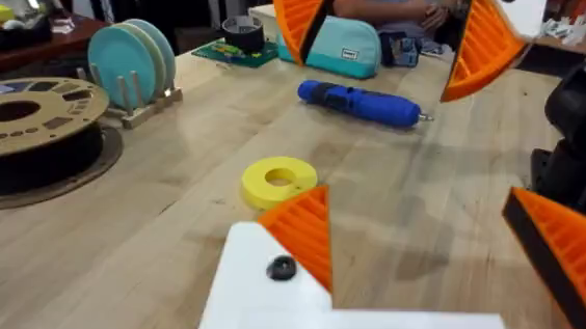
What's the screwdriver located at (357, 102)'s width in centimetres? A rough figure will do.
5 cm wide.
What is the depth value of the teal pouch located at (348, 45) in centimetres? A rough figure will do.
Depth: 75 cm.
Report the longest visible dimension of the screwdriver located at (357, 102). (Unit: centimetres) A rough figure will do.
Roughly 23 cm at its longest.
